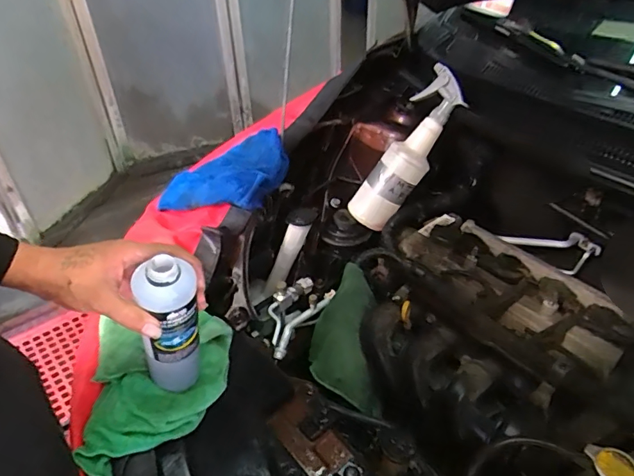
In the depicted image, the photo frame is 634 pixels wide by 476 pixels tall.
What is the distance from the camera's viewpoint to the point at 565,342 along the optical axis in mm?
656

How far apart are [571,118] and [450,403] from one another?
0.463 metres

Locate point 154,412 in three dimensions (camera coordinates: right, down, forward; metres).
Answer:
(-0.187, 0.200, 0.545)

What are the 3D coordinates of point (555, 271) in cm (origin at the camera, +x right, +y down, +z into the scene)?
(39.3, 5.5, 76.0)

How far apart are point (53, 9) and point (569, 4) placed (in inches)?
71.55

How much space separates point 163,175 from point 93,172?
19.48 inches

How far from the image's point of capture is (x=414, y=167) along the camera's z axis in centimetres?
81.4

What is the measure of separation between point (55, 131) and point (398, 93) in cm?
146.4

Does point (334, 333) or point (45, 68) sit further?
point (45, 68)

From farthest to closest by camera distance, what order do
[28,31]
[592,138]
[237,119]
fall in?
[237,119]
[28,31]
[592,138]

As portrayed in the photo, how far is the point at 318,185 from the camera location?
103.6 centimetres

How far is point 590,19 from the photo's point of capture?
0.795 meters

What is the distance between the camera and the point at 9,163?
1750 millimetres

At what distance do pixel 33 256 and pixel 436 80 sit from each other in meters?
0.649

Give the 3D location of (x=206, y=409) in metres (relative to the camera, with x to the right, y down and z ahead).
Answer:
(-0.135, 0.211, 0.580)

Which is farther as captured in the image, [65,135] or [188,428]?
[65,135]

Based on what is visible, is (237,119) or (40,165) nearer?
(40,165)

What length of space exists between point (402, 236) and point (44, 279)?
58.3 centimetres

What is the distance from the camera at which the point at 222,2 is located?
2.106 meters

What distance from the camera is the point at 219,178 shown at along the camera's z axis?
827 millimetres

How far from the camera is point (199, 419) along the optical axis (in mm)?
572

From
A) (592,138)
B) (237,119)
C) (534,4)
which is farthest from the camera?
(237,119)

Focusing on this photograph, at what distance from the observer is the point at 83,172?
1.894 m
